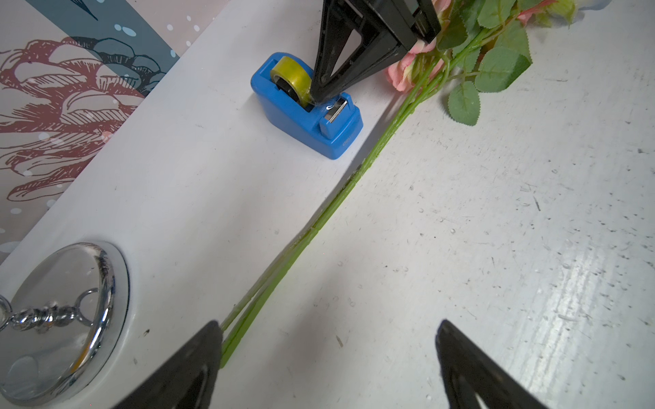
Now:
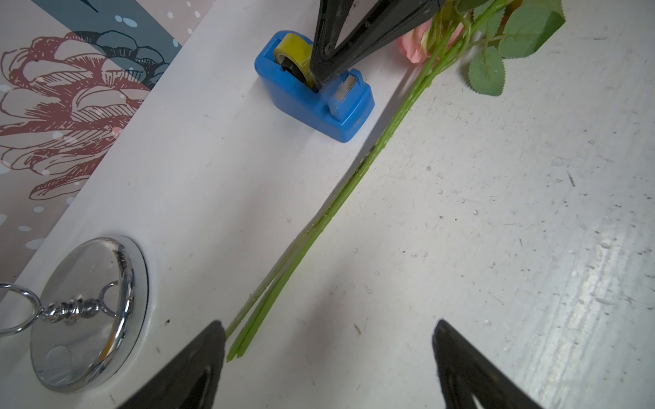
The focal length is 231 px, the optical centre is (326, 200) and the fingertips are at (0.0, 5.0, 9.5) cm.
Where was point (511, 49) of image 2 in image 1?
[485, 85]
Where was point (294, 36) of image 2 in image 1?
[290, 59]
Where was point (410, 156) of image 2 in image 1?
[394, 176]
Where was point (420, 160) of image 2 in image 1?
[403, 179]
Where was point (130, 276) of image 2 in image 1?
[111, 283]
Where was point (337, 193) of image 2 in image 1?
[324, 207]
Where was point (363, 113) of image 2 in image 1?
[351, 133]
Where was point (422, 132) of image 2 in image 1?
[406, 154]
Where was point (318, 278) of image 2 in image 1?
[302, 290]
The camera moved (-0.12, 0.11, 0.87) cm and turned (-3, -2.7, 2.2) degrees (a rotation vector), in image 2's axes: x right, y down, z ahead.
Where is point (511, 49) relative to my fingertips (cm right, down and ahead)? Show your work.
Same point in image 1: (485, 85)
Lens distortion: small
Corrected for the turn = (485, 85) rotated by (3, 2.7, -2.2) degrees = (502, 58)
Parallax in x = 502 − 511 = -9 px, too small to triangulate
Estimated depth ≈ 20.2 cm
Right of the camera ≈ 16.3 cm
Down from the camera ≈ -12.4 cm
Offset = (right, down, depth) − fingertips = (16.3, -12.4, 20.2) − (0.0, 5.0, 9.5) = (16.3, -17.4, 10.7) cm
Between the fingers? no
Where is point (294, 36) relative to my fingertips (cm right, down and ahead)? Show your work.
Same point in image 1: (290, 59)
Lens distortion: small
Corrected for the turn = (290, 59) rotated by (3, 2.7, -2.2) degrees = (294, 44)
Parallax in y = 44 − 36 = 8 px, too small to triangulate
Estimated depth ≈ 20.3 cm
Right of the camera ≈ -2.8 cm
Down from the camera ≈ -13.5 cm
Offset = (right, down, depth) − fingertips = (-2.8, -13.5, 20.3) − (0.0, 5.0, 9.5) = (-2.8, -18.5, 10.8) cm
Between the fingers? no
